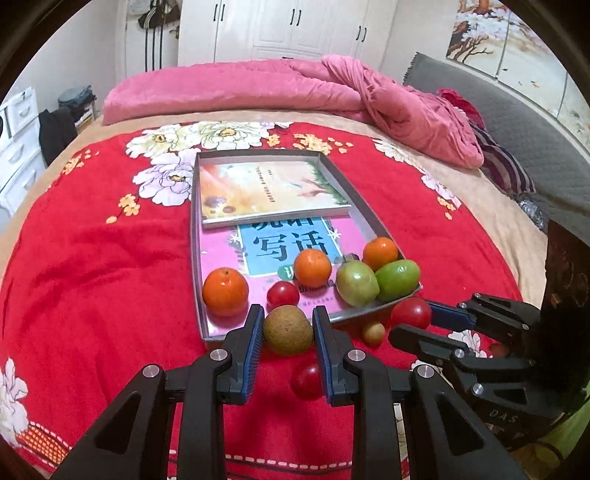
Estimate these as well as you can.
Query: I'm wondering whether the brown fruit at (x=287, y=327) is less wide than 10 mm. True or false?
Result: False.
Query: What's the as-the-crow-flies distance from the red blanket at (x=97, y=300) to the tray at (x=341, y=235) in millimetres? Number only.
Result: 306
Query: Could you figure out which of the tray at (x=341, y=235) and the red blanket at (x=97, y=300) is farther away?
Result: tray
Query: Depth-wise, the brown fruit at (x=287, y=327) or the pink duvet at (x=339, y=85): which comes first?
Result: brown fruit
